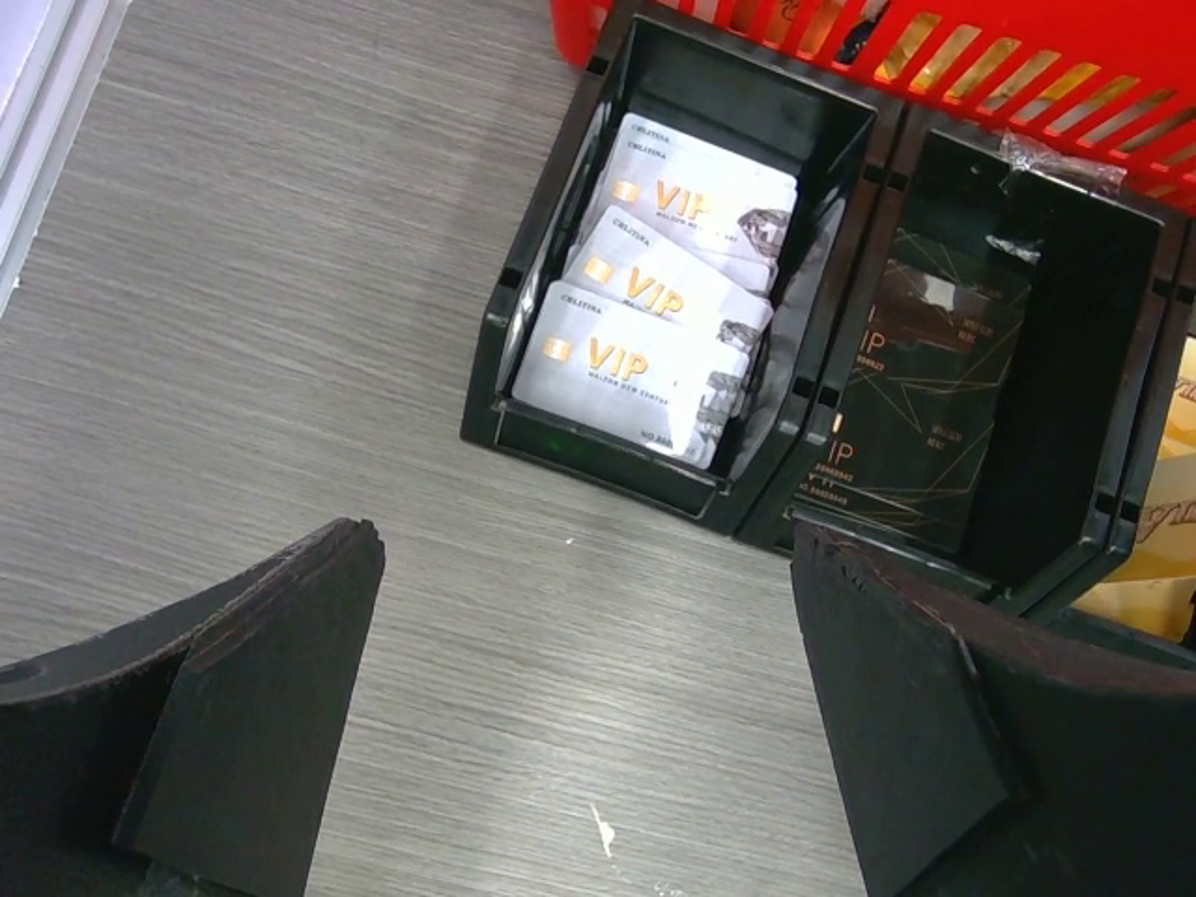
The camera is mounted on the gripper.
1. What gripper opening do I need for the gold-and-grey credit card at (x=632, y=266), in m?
0.03 meters
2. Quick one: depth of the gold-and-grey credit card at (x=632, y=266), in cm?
31 centimeters
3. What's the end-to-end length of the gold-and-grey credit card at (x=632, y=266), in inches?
3 inches
